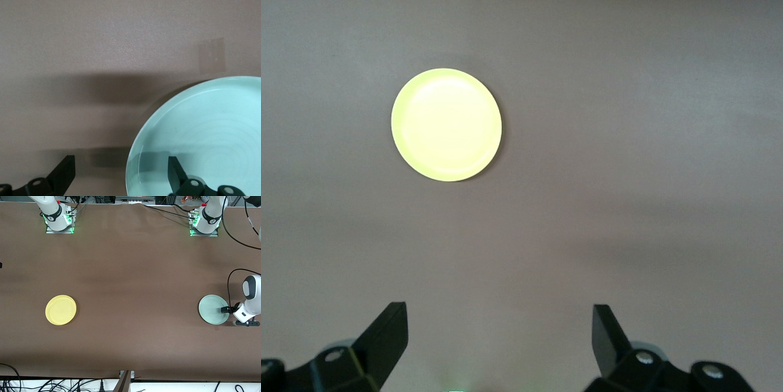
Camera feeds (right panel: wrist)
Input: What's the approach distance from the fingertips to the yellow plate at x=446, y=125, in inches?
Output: Approximately 15.6 inches.
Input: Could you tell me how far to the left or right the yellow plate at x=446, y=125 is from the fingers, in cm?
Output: My estimate is 11.8 centimeters left.
